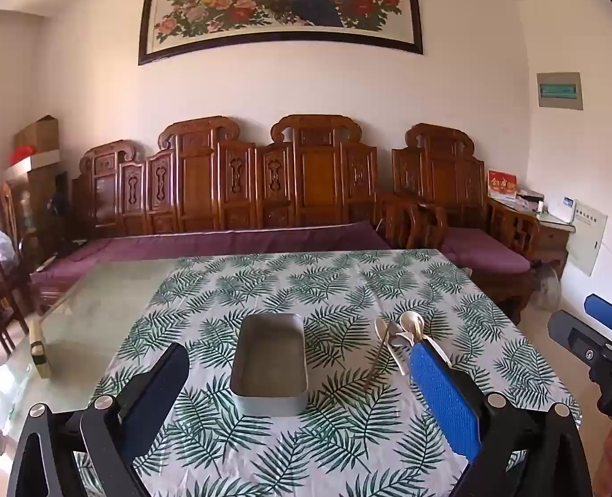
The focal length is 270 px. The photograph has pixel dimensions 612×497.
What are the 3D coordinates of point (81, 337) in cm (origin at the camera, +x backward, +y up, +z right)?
(-48.9, -21.3, -56.6)

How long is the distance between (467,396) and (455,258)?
1.195 metres

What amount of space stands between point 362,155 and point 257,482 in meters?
1.562

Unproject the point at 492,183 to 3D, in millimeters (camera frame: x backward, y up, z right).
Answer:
(-1554, 474, 1301)

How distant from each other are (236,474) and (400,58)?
1975 mm

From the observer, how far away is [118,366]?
42.7 centimetres

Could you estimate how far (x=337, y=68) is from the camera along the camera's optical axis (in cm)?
136.8

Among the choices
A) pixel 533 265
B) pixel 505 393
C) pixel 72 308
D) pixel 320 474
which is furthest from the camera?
pixel 533 265

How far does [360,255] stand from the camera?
0.924m

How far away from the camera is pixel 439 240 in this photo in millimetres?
1052

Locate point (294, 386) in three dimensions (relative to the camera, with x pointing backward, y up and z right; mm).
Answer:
(-425, -235, -19)

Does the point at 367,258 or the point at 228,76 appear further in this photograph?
the point at 228,76

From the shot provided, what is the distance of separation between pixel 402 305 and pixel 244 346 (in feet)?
1.306

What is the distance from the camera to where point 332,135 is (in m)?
1.477

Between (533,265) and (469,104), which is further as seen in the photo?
(469,104)

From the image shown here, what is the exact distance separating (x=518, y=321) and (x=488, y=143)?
3.976 feet

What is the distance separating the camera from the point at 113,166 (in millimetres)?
1425

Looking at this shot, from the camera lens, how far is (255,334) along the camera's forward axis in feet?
1.749

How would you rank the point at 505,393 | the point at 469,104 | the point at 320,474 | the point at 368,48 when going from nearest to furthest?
the point at 320,474 → the point at 505,393 → the point at 368,48 → the point at 469,104

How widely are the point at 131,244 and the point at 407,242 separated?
1.450 m

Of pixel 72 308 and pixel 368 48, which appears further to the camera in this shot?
pixel 368 48

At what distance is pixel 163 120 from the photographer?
4.624 feet

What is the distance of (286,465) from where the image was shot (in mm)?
288
